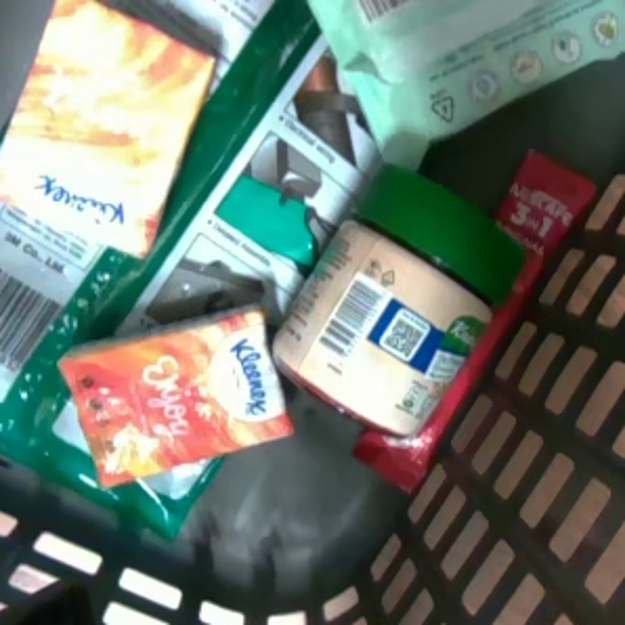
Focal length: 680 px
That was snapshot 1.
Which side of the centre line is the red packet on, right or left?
right
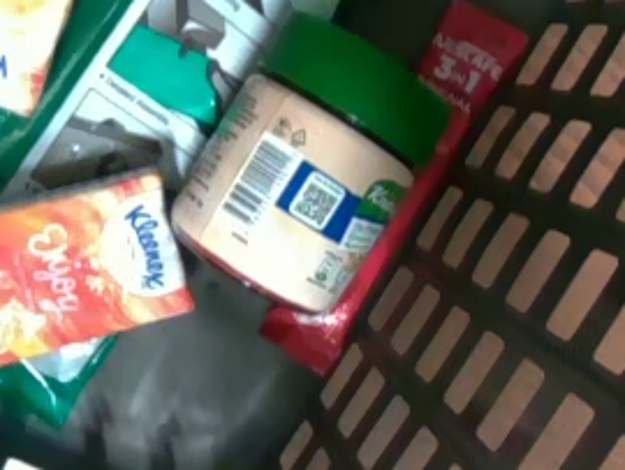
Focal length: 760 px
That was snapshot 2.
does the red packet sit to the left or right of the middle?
right
